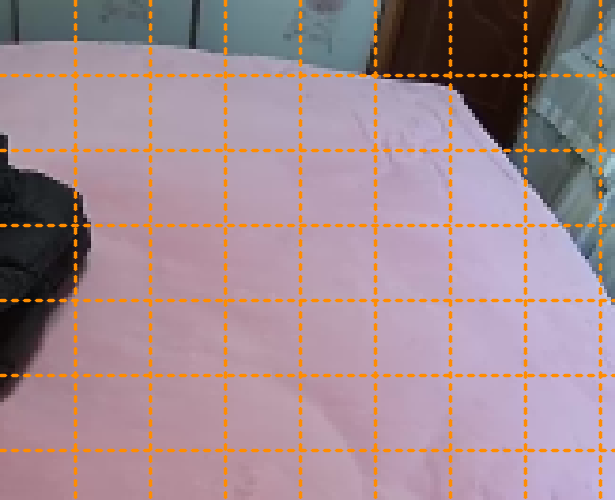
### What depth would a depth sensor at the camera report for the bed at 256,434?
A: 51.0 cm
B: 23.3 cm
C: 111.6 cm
A: 51.0 cm

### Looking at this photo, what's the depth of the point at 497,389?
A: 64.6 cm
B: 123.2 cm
A: 64.6 cm

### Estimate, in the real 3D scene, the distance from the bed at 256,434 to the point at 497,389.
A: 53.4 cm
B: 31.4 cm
B: 31.4 cm

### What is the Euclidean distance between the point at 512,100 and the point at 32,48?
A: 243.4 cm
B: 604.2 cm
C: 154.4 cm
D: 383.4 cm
A: 243.4 cm

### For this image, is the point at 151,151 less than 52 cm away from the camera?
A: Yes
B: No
B: No

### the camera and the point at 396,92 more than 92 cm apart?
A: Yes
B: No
A: Yes

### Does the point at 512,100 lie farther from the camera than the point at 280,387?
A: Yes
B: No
A: Yes

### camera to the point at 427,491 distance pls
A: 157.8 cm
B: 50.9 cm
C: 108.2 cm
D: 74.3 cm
B: 50.9 cm

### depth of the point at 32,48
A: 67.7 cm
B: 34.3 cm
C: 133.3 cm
C: 133.3 cm

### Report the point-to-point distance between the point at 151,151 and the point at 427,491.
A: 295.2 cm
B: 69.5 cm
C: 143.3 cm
B: 69.5 cm

